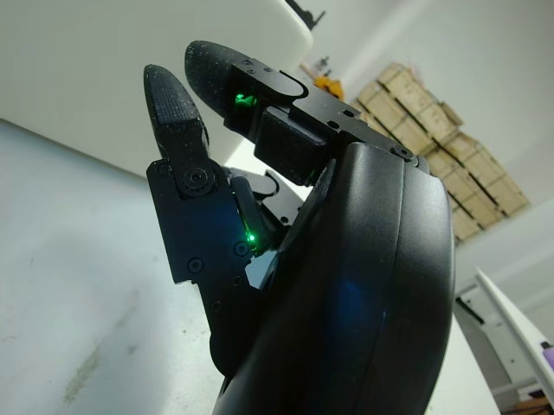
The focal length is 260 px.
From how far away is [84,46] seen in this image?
15.0cm

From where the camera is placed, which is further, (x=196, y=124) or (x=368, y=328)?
(x=196, y=124)

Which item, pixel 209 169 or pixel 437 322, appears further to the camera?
pixel 209 169

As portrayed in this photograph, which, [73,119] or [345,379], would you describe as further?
[73,119]

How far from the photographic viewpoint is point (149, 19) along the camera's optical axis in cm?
14.9

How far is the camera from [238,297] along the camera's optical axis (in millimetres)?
72

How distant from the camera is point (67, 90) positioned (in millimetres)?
166

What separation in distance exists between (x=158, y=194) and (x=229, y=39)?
0.139 m

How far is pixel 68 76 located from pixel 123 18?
51 millimetres

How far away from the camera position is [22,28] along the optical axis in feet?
0.446

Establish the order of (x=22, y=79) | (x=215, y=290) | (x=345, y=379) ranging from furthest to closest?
(x=22, y=79)
(x=215, y=290)
(x=345, y=379)

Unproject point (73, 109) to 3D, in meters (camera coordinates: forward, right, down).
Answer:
(0.175, -0.132, -0.064)

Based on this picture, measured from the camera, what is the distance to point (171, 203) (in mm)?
75

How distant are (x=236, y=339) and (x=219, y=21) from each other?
17.5cm

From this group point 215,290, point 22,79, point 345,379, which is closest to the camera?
point 345,379

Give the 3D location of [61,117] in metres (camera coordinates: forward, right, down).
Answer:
(0.177, -0.141, -0.059)

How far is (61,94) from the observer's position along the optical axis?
167mm

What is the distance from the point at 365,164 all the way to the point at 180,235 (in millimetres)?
55

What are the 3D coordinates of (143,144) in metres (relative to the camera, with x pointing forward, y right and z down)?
(0.205, -0.098, -0.046)

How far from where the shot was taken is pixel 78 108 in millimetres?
175

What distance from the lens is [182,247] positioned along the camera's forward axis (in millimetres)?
74

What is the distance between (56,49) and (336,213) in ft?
0.616
